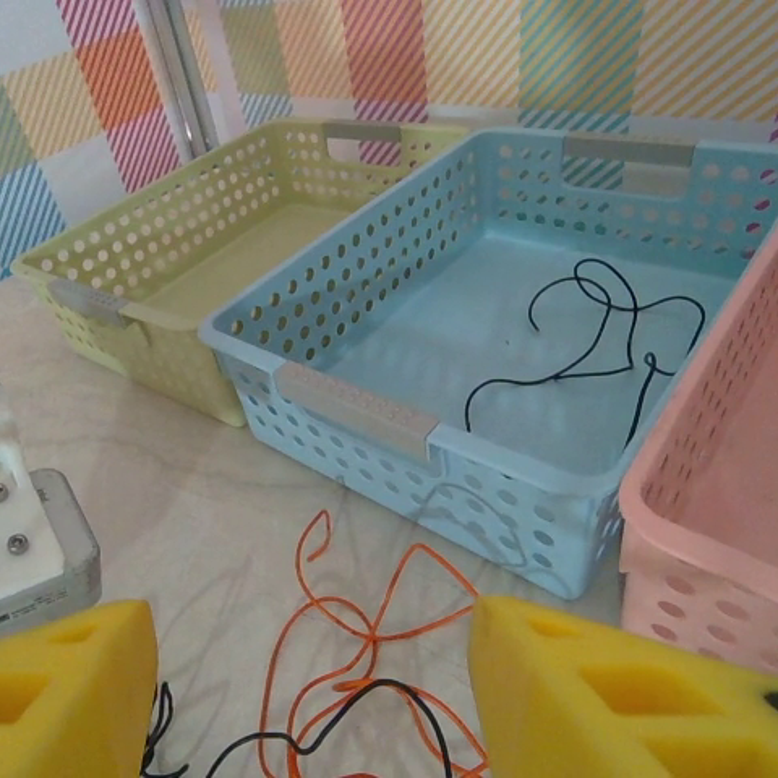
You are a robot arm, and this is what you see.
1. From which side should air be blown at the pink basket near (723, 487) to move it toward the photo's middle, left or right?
Right
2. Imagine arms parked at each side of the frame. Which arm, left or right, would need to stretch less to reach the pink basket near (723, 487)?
Right
